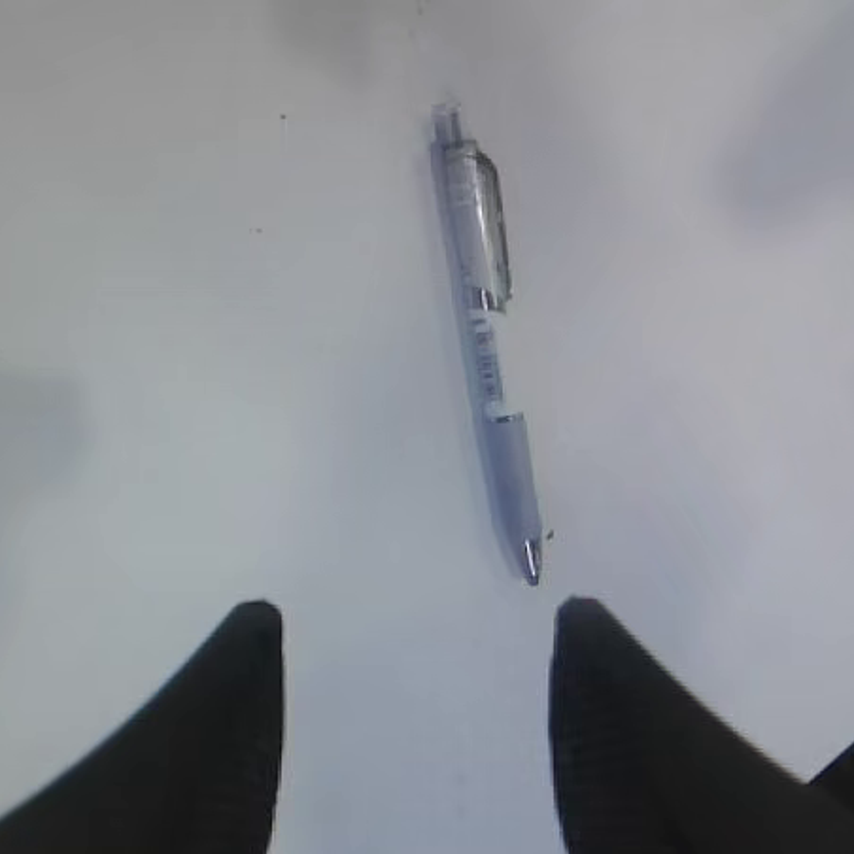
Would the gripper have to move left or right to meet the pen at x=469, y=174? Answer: right
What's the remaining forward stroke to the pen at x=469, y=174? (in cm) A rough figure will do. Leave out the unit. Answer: 18
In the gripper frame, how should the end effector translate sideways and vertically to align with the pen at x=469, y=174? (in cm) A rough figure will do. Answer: 2 to the right; 4 up
